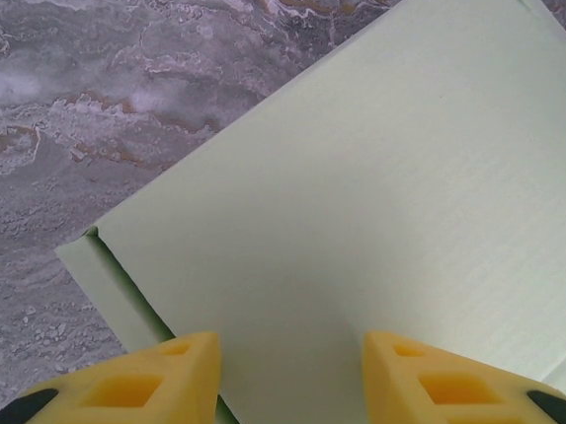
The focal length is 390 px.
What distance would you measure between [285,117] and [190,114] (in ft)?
0.186

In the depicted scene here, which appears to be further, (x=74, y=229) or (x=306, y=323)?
(x=74, y=229)

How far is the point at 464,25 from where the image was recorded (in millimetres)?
114

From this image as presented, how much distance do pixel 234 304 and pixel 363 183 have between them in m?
0.047

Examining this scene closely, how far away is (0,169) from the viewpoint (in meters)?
0.140

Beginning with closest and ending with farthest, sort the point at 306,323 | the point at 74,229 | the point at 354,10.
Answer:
the point at 306,323, the point at 74,229, the point at 354,10

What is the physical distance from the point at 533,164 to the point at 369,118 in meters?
0.050

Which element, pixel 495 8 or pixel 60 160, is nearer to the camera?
pixel 495 8

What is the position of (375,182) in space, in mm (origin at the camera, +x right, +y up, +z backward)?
(25, 8, -106)

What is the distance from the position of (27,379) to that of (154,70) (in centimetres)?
12.0

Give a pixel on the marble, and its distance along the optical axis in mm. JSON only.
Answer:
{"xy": [83, 89], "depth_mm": 146}

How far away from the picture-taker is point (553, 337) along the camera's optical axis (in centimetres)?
10.6

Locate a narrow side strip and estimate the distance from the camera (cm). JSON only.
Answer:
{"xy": [113, 286], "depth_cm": 9.9}

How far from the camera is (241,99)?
5.98 inches

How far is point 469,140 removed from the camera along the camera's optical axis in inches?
4.34

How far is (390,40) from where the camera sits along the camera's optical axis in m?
0.112

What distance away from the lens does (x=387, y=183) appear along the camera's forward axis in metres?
0.106

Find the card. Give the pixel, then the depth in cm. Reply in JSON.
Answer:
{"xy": [360, 217], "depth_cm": 10.5}

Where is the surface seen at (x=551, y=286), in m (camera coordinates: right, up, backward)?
(0.075, -0.021, -0.108)

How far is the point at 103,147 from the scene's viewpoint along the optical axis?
14.4cm
